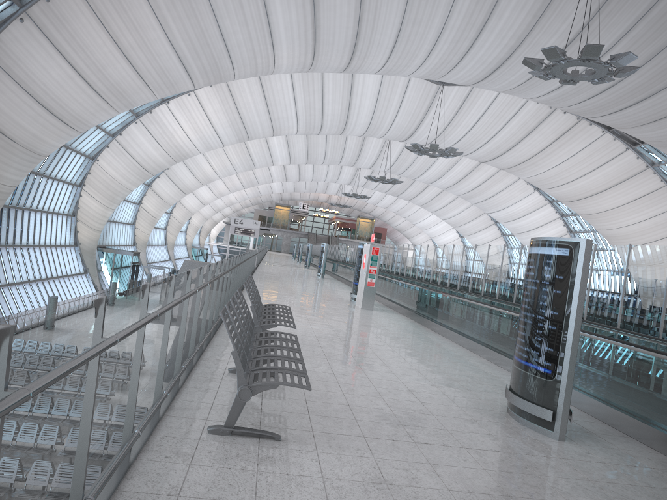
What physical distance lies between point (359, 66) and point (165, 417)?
2856 centimetres

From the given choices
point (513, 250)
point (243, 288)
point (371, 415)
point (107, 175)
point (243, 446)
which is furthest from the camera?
point (107, 175)

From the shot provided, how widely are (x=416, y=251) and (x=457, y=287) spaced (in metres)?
5.53

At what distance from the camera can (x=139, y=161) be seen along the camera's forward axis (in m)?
43.6

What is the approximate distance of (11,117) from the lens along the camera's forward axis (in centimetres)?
2508

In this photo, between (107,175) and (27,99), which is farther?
(107,175)

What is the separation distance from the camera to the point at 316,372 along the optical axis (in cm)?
683

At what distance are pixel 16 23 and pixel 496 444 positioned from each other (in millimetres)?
24215

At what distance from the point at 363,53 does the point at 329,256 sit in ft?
90.0

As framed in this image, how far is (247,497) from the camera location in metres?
3.22

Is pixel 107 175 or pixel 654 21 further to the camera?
pixel 107 175

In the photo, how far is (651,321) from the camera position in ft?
27.0

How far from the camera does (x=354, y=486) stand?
360 cm

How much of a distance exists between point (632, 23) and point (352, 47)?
12.4 meters

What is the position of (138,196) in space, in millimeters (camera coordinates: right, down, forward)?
(-20031, -5518, 59310)

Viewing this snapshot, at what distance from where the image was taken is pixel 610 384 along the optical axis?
6.48 m

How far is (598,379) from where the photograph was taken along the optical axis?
264 inches

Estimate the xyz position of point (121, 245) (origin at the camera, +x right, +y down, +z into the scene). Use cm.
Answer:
(-2103, -42, 5729)

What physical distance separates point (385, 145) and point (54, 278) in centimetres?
3555

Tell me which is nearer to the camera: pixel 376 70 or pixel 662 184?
pixel 376 70

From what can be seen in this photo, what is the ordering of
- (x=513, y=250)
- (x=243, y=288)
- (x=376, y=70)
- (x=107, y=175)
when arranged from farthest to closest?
(x=107, y=175)
(x=376, y=70)
(x=243, y=288)
(x=513, y=250)

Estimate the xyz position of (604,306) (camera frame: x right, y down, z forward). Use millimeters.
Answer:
(4414, 919, 9422)

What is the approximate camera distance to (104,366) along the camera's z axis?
295cm
